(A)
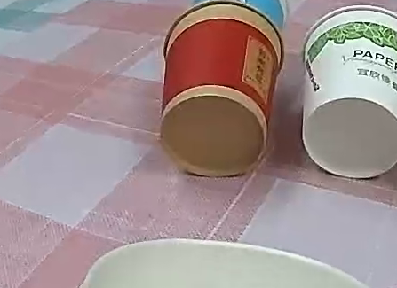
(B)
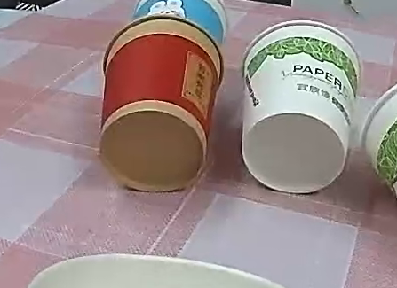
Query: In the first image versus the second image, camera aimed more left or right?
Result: left
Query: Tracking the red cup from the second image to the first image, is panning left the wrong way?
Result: yes
